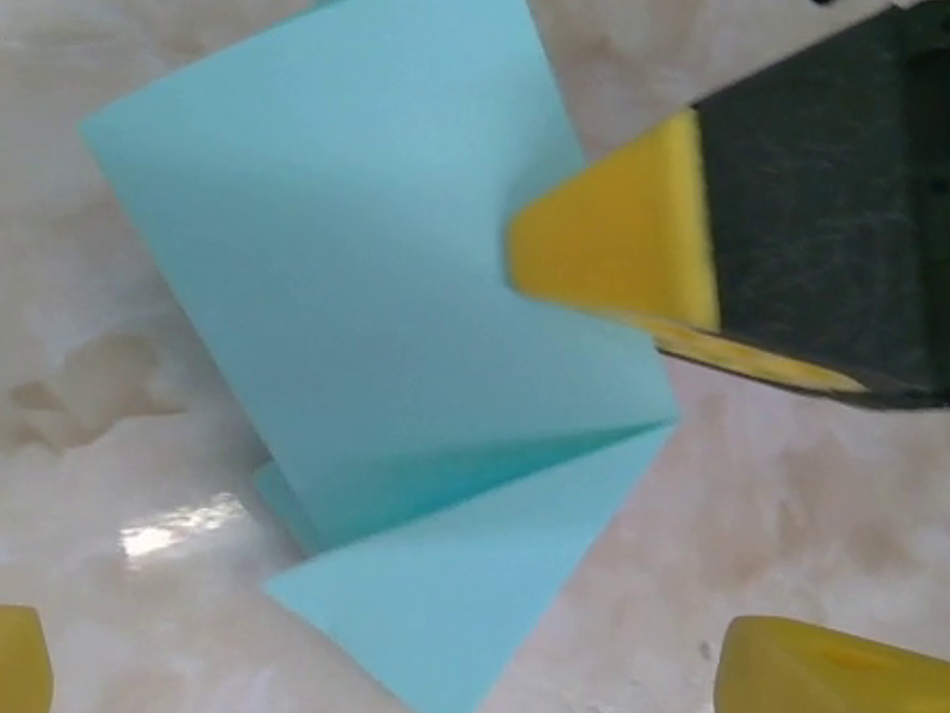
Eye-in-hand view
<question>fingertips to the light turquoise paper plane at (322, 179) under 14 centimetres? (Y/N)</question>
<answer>Y</answer>
